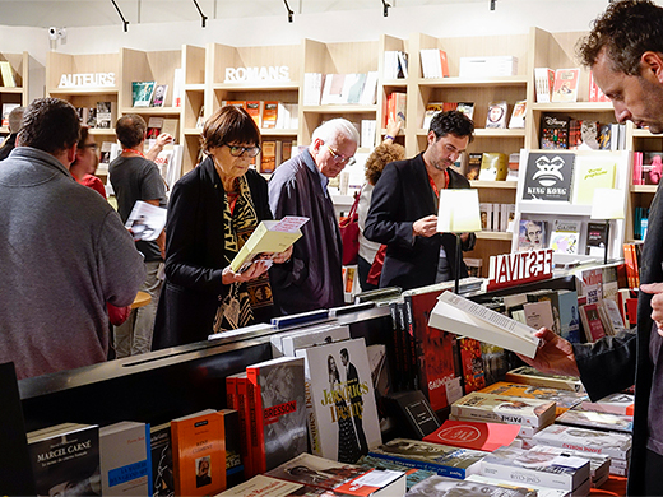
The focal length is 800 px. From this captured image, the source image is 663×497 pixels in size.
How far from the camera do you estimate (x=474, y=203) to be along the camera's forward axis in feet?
11.2

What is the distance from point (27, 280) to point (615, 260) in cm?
375

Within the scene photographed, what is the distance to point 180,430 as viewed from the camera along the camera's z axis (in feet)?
5.43

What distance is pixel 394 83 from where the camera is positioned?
6.75 m

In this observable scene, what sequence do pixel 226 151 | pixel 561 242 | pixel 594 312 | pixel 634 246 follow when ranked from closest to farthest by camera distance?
pixel 226 151 < pixel 594 312 < pixel 634 246 < pixel 561 242

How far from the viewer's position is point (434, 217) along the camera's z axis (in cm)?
371

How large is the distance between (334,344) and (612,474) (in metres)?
0.83

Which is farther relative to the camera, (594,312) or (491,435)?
(594,312)

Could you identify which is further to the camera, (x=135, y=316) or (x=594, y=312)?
(x=135, y=316)

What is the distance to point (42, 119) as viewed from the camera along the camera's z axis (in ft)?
7.57

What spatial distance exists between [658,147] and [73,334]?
512 centimetres

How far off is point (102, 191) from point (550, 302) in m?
2.48

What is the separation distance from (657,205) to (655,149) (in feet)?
15.8

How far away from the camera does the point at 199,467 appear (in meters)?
1.68

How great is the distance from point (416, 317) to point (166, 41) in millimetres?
6816

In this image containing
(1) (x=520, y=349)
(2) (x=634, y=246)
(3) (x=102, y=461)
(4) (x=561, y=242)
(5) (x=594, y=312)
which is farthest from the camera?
(4) (x=561, y=242)

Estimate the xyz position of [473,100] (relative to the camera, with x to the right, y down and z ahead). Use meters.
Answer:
(1.21, -1.27, 6.88)

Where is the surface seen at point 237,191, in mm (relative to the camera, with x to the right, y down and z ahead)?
(-349, -211, 2985)

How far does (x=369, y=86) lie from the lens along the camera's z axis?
6982 mm

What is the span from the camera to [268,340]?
6.65ft

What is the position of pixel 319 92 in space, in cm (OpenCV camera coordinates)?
(-11, -140, 720)

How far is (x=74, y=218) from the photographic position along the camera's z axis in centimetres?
220

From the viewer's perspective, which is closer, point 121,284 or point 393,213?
point 121,284
